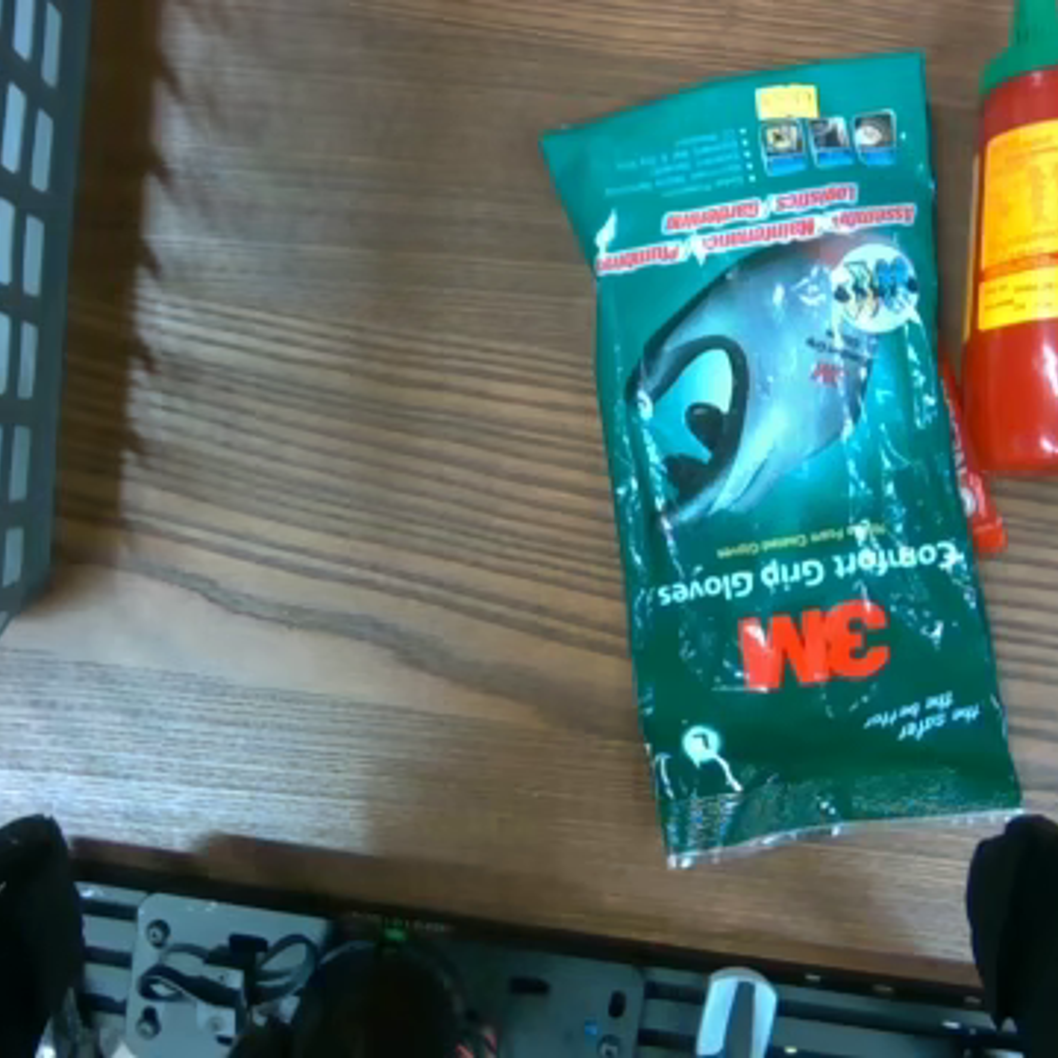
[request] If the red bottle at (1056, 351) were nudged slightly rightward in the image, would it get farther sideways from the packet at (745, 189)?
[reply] yes
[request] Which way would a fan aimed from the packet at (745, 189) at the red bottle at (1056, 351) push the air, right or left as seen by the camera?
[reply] right
